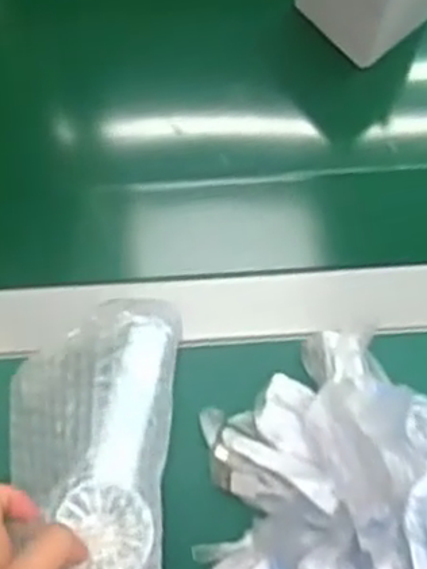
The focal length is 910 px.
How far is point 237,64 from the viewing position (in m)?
0.980

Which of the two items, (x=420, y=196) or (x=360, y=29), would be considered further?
(x=420, y=196)

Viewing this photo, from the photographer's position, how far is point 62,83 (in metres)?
1.000

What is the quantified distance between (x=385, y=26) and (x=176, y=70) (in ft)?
1.510

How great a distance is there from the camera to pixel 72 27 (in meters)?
0.957

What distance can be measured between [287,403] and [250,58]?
533mm

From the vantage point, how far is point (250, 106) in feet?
3.321

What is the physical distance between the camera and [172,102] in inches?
40.29

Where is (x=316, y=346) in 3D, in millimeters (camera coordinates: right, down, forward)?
(64, 37, 568)

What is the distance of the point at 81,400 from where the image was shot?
1.652 feet

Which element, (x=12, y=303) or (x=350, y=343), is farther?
(x=12, y=303)

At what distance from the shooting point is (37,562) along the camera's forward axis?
43.4 cm

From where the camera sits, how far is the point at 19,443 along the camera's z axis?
53.1 centimetres

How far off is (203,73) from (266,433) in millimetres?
560

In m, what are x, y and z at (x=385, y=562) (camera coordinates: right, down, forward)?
(0.092, 0.147, 0.504)

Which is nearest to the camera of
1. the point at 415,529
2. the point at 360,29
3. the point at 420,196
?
the point at 415,529

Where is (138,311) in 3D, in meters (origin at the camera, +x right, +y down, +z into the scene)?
(-0.044, 0.015, 0.543)

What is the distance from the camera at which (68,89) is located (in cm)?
100.8

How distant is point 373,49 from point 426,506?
0.949 ft

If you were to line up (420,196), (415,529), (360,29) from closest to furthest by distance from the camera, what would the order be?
1. (415,529)
2. (360,29)
3. (420,196)

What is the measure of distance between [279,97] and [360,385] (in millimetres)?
560
